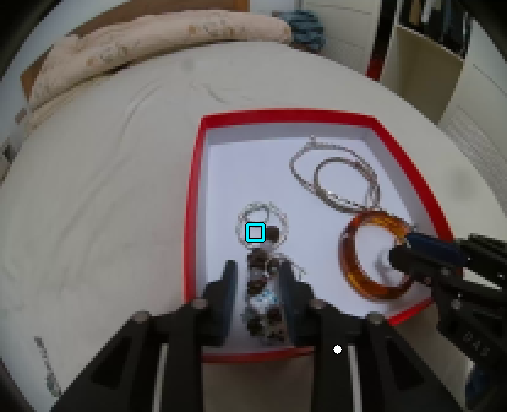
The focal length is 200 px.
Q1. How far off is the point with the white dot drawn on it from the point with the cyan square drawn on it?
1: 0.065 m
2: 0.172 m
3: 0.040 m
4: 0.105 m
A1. 4: 0.105 m

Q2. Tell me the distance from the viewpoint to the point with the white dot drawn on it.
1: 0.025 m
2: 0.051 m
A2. 2: 0.051 m

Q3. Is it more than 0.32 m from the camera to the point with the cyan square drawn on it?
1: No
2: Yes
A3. 1: No

